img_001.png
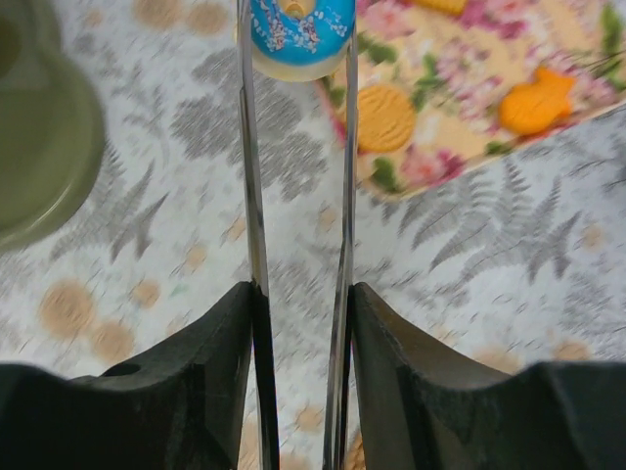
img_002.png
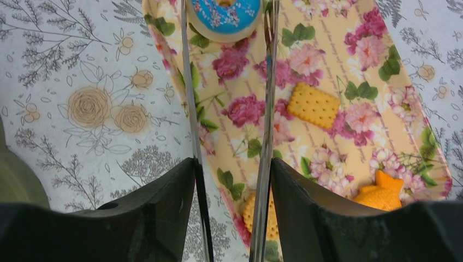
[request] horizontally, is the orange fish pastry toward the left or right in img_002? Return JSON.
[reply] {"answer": "right"}
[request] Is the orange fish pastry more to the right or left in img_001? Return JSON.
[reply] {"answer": "right"}
